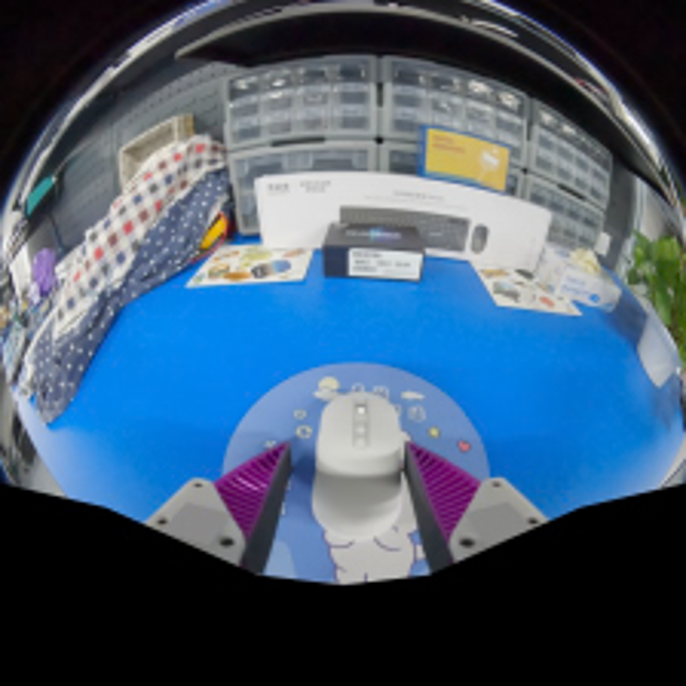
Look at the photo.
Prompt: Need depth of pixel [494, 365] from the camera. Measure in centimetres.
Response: 26.6cm

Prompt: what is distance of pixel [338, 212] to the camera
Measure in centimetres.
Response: 40.5cm

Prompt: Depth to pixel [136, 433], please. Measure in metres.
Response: 0.201m

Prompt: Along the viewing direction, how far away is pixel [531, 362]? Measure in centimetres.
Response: 26.6cm

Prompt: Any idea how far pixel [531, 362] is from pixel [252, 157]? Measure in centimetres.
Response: 55.6cm

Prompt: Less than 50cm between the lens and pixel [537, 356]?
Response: yep

